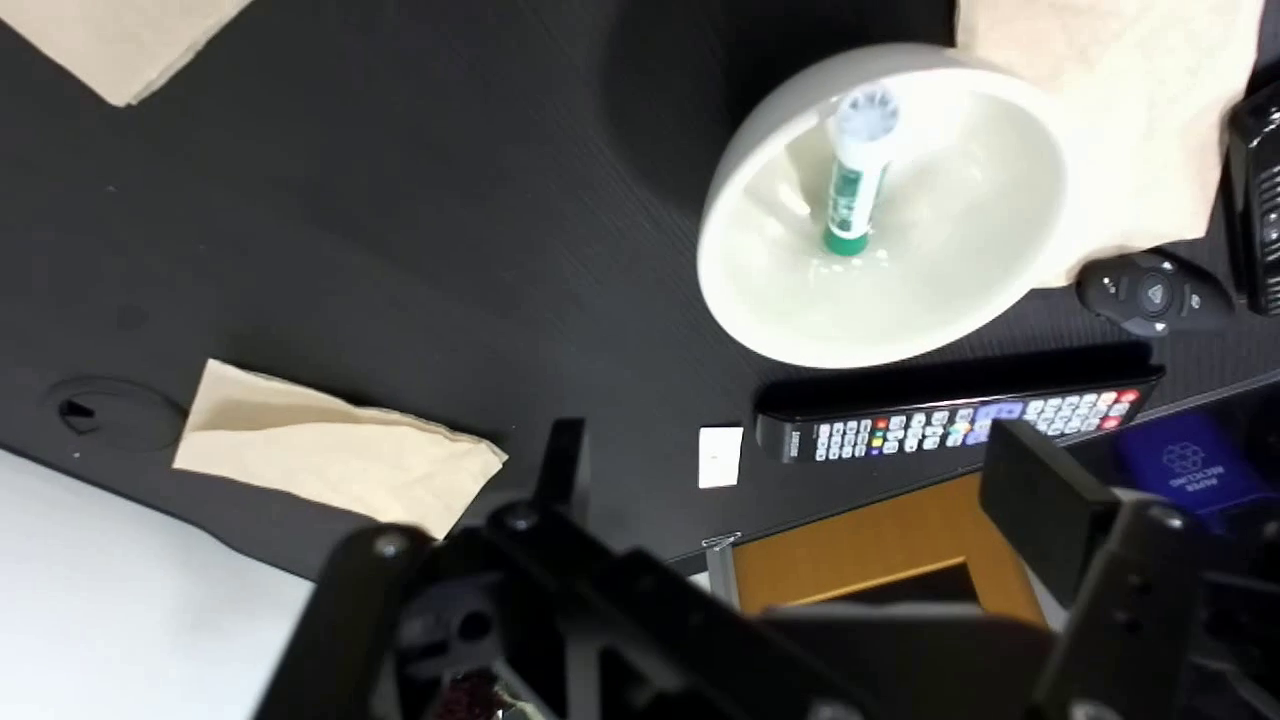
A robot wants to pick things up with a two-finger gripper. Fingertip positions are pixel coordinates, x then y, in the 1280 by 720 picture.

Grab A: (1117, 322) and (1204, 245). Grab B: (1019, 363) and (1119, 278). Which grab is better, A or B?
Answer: A

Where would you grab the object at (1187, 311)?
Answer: [[1107, 329], [1204, 229]]

